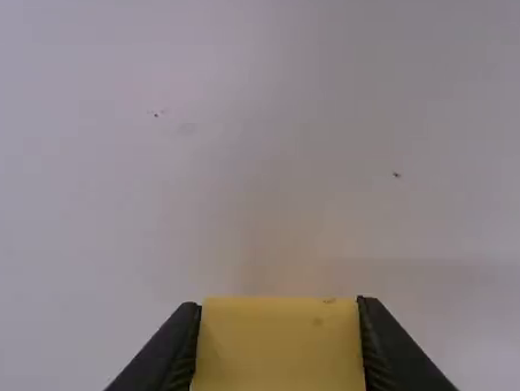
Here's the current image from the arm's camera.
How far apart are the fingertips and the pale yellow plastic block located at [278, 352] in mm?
11
